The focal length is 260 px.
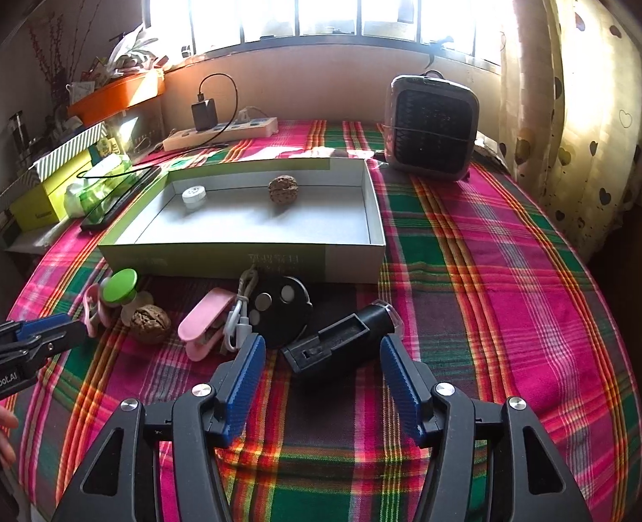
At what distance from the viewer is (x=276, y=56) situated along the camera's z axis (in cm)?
46.5

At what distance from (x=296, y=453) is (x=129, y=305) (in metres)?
0.153

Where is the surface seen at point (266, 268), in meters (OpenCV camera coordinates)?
(-0.037, 0.005, 0.175)

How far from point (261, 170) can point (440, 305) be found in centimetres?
22.8

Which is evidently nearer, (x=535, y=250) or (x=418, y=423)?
(x=418, y=423)

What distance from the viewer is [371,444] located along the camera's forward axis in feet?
0.347

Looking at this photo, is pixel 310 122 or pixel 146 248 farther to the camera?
pixel 310 122

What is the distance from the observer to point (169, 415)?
6.2 centimetres

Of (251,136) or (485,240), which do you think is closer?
(485,240)

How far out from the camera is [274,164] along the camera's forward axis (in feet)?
0.889

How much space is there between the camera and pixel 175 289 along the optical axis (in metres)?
0.183

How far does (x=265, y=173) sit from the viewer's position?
27.7 cm

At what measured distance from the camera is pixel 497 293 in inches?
6.82

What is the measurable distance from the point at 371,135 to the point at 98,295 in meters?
0.491

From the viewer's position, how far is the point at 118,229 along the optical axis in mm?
194

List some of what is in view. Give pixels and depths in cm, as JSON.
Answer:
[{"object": "plaid cloth", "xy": [469, 260], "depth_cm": 20.0}, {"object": "shallow green-sided cardboard box", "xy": [242, 248], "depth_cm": 16.4}, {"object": "black flashlight-like tube", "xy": [343, 334], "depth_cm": 13.2}, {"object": "wrinkled walnut", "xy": [282, 188], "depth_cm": 24.2}, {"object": "white round cap", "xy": [194, 195], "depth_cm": 25.0}]

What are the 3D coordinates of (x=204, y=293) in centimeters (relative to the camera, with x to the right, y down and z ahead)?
(-8.7, 2.4, 17.8)

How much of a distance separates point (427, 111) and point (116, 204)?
0.442m
